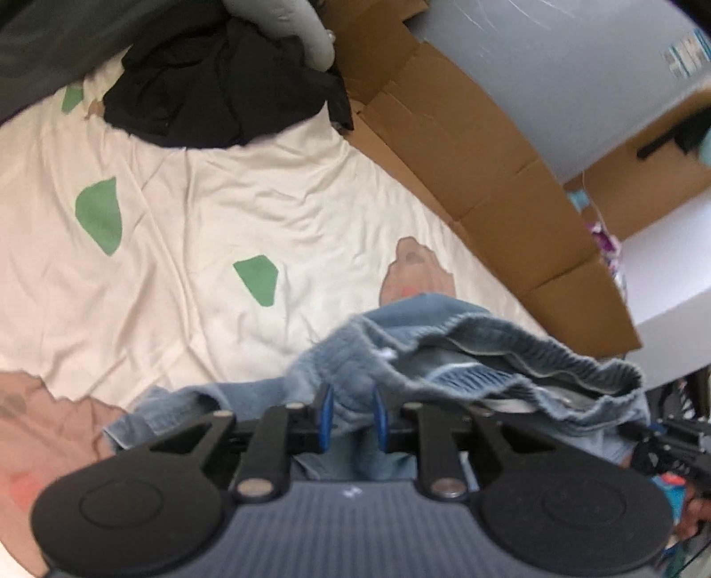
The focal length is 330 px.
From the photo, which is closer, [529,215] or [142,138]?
[142,138]

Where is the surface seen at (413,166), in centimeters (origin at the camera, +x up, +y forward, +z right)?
(29.2, 59.4, 11.8)

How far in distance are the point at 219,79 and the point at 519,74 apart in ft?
1.614

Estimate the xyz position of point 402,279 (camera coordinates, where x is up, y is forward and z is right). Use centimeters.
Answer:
(4.5, 41.9, 6.3)

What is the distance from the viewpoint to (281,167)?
0.356 meters

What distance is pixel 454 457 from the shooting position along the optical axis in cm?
7.1

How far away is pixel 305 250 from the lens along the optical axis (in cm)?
34.5

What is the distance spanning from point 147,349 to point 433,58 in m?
0.604

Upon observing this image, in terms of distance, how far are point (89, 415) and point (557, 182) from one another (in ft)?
2.322

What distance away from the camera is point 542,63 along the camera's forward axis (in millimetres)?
373

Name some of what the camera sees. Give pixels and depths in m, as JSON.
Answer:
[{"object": "cream bedsheet", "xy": [222, 214], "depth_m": 0.296}]

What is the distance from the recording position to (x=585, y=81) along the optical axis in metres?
0.356

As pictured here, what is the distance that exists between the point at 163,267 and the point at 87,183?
0.118 m

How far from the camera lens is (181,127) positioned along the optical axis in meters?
0.264

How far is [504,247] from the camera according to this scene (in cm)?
60.4

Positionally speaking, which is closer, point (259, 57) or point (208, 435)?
point (208, 435)

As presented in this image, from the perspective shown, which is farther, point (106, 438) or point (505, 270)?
point (505, 270)

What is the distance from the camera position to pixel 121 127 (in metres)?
0.236
